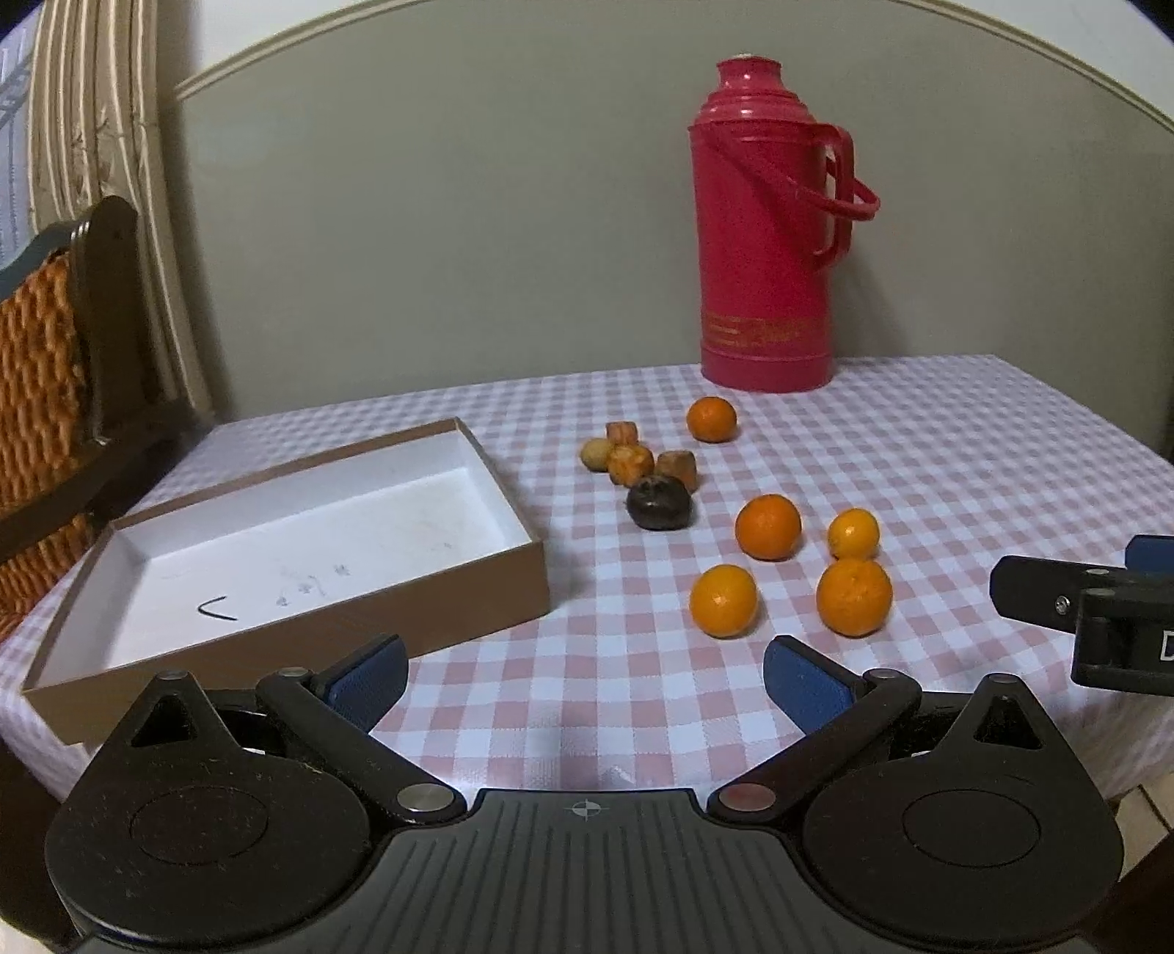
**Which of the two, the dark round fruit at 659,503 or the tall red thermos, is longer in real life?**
tall red thermos

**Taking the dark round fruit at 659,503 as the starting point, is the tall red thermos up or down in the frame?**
up

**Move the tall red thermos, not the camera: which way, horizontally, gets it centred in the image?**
left

